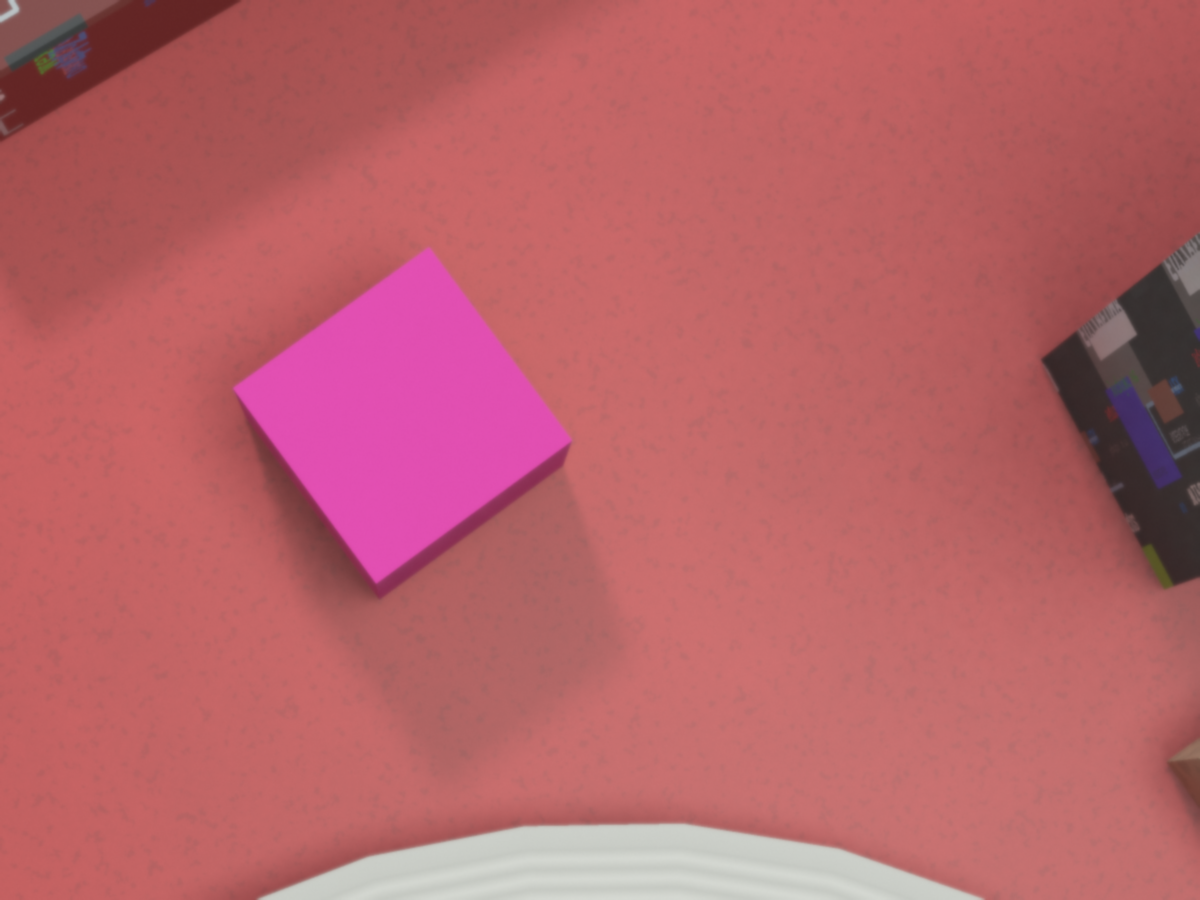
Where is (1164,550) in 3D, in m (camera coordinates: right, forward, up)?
(0.081, 0.523, -0.014)

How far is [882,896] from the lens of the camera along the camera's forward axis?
0.512 m

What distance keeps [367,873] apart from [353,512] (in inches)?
2.03

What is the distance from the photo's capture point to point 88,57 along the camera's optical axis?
0.518 metres

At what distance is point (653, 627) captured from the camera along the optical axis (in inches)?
20.95

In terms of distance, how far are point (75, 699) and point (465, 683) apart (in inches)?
2.22

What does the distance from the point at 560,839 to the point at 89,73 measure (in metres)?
0.130

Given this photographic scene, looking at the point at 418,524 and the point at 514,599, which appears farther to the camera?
the point at 514,599

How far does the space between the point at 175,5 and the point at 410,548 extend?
0.285 feet

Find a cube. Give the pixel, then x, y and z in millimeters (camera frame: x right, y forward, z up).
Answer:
[404, 423], at (-27, 500, 4)

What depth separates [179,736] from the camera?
527 mm

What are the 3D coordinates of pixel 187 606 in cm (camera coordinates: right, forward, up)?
(-6.0, 52.9, -2.3)

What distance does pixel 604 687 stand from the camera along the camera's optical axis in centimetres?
53.1

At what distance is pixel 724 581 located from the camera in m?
0.533

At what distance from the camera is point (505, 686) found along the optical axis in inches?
20.87

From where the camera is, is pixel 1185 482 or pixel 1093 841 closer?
pixel 1185 482

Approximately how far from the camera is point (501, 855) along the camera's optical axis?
51.0 cm
